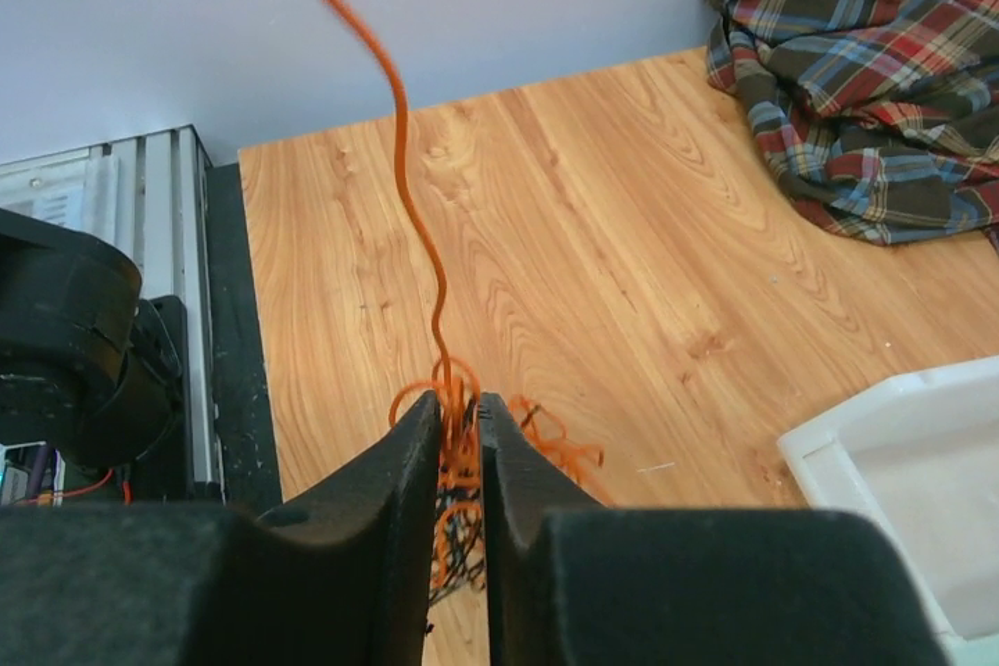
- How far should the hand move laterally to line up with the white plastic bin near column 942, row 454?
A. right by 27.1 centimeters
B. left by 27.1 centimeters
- A
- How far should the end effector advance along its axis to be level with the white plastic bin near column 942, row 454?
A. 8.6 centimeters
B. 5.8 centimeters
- A
